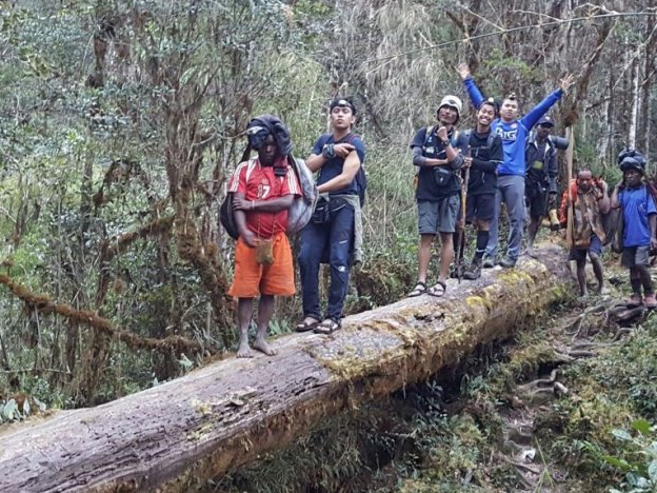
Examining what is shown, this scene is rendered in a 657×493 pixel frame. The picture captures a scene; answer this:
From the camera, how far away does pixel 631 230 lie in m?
7.89

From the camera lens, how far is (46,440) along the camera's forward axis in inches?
142

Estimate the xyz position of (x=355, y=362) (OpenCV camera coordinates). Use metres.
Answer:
(0.22, 0.94, 5.57)

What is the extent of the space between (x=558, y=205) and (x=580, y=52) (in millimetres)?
3434

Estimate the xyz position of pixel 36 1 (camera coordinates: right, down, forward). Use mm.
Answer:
(-3393, -2843, 7880)

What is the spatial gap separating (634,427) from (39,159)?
599 cm

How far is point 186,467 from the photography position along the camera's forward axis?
13.7 ft

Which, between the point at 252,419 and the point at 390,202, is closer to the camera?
the point at 252,419

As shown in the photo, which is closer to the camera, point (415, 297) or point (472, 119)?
point (415, 297)

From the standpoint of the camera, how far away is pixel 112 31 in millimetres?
7060

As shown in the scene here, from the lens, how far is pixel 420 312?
262 inches

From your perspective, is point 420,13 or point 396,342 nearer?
point 396,342

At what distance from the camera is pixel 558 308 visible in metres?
9.41

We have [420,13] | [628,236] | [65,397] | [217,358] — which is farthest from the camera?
[420,13]

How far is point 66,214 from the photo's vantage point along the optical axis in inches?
280

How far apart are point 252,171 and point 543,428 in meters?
3.76

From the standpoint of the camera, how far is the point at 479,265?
8041 mm

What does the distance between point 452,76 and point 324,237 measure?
7.85 m

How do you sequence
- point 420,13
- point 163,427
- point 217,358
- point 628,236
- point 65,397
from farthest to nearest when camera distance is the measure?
point 420,13, point 628,236, point 65,397, point 217,358, point 163,427

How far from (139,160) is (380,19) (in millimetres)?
6324

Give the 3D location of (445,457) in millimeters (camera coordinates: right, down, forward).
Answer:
(1025, 1844, 6016)

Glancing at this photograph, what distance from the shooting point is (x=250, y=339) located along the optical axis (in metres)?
6.27

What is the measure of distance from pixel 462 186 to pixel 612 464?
10.7 feet
